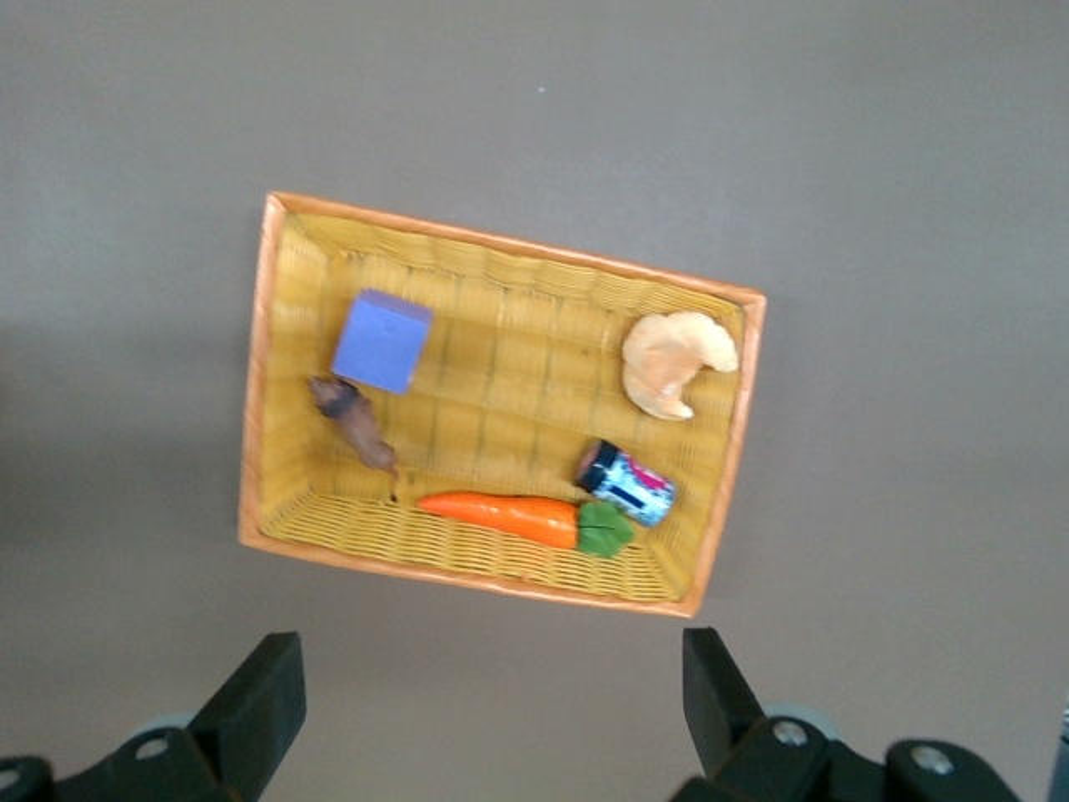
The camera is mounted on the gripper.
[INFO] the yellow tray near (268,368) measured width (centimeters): 28.3
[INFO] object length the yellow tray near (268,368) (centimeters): 39.6
